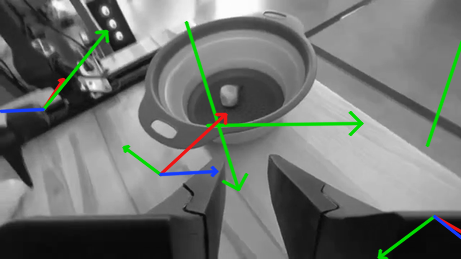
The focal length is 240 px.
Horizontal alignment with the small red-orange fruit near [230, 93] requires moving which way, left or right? Left
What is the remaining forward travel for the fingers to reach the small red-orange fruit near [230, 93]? 9 inches
